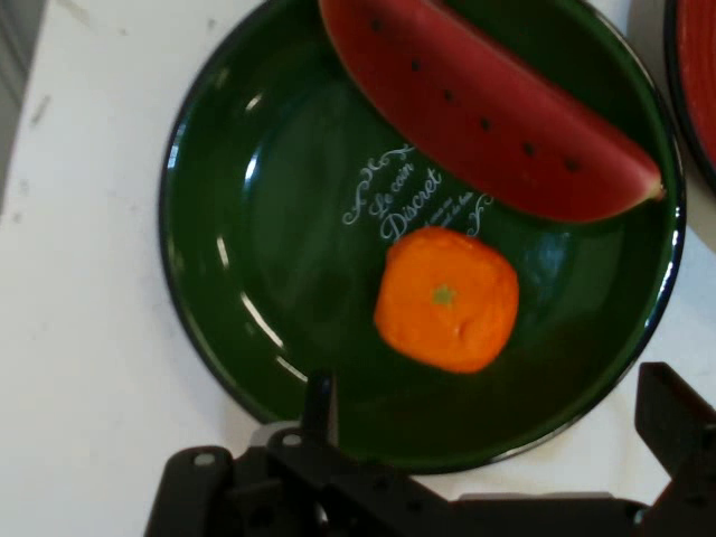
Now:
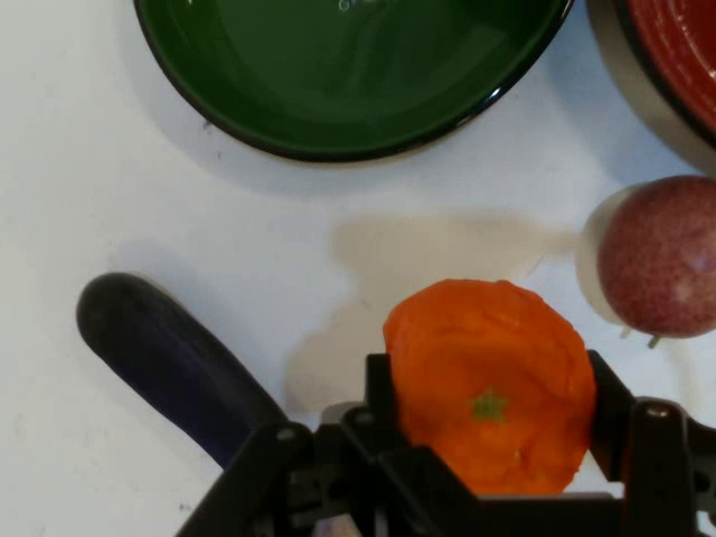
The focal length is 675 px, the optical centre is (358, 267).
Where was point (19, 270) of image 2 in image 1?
out of view
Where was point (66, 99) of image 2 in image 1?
[147, 462]
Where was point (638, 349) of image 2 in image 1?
out of view
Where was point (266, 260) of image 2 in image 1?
out of view
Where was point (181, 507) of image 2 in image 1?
out of view
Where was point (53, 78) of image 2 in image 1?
[124, 445]
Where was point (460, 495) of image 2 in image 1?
on the gripper
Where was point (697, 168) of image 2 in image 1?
out of view
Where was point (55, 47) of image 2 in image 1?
[114, 411]
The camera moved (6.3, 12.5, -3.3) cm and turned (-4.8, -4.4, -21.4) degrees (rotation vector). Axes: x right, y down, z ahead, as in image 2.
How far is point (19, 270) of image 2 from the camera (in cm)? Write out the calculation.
Same point in image 1: out of view, so can't triangulate
Depth ≈ 39.4 cm
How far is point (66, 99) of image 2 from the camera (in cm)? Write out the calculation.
Same point in image 1: (147, 462)
Lens distortion: small
Without the rotation = (147, 462) rotated by (4.8, 4.4, 21.4) degrees = (161, 323)
Parallax in y = 323 - 99 = 224 px
Pixels from centre = 323 - 267 = 56 px
Depth = (focal length · move down - pixels from centre · move ahead) / parallax = (675 · 12.5 - 56 · (-3.3)) / 224 = (8437.5 - (-184.8)) / 224 = 8622.3 / 224 = 38.5 cm
